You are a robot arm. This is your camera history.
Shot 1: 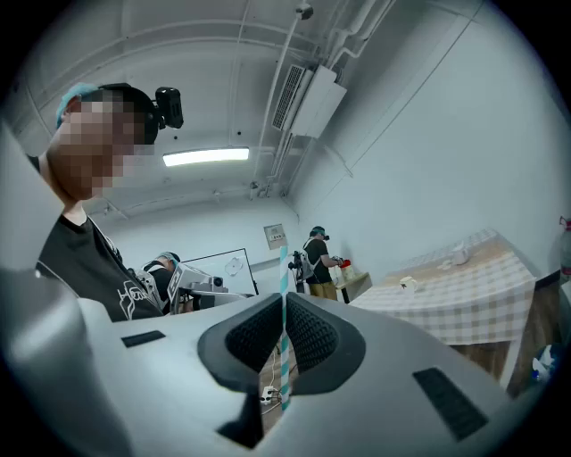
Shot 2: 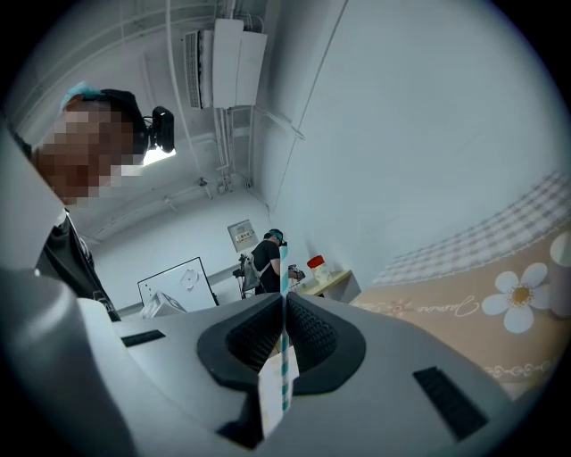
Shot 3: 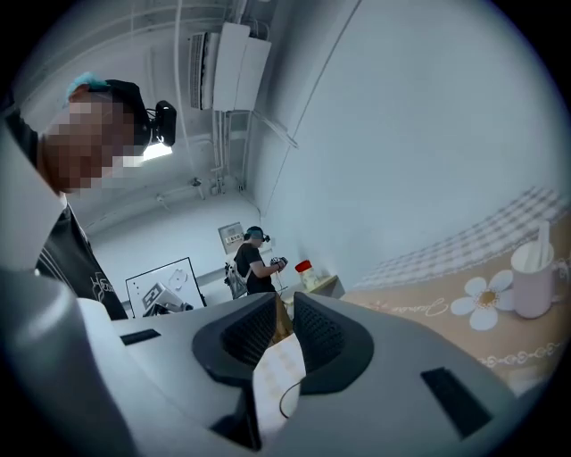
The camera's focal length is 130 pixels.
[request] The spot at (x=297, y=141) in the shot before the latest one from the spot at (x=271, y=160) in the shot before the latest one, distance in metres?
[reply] about 0.71m
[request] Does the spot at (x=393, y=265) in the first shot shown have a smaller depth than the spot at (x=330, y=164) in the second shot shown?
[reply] no
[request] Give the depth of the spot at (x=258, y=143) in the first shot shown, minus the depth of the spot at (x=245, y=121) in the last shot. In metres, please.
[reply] 0.36m
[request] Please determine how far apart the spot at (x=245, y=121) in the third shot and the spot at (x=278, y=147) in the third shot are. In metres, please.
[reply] about 1.05m
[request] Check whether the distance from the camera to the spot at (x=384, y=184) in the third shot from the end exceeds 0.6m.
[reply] yes
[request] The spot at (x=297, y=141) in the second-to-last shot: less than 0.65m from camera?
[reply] no
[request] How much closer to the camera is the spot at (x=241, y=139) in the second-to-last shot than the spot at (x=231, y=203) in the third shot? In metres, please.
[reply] 0.74m
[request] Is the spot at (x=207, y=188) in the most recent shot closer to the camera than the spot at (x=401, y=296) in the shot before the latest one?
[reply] no
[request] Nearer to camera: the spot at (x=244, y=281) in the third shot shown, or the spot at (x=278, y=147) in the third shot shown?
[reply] the spot at (x=244, y=281) in the third shot shown
